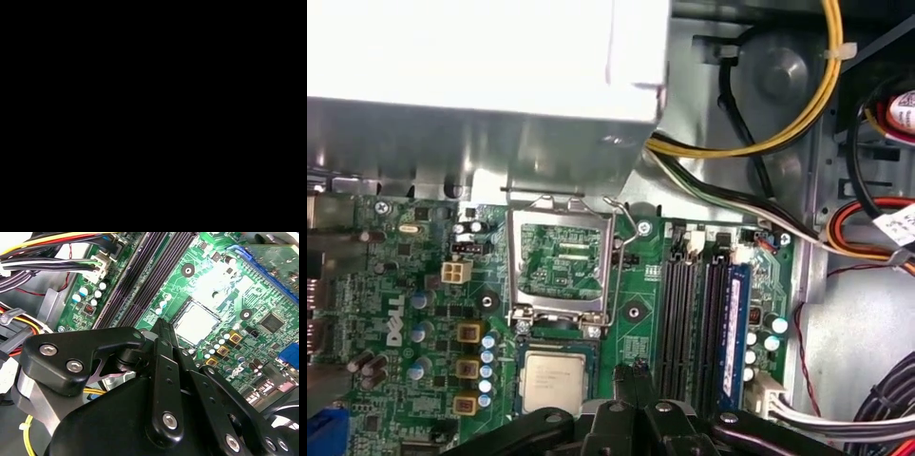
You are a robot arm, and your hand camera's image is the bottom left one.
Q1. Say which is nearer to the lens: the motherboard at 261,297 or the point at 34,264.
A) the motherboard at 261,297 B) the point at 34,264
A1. B

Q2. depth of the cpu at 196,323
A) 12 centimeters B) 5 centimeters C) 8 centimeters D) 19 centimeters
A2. D

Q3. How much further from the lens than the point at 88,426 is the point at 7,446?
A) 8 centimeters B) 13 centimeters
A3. B

